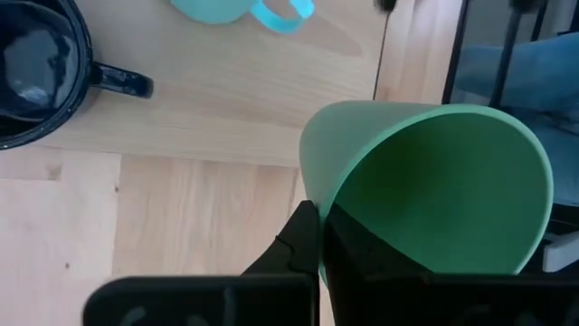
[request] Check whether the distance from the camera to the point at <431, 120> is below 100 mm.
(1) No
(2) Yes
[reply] (1) No
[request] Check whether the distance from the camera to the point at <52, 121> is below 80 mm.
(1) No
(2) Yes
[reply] (1) No
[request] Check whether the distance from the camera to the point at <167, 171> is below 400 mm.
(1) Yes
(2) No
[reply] (1) Yes
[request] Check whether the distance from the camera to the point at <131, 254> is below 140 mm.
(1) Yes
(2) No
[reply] (2) No
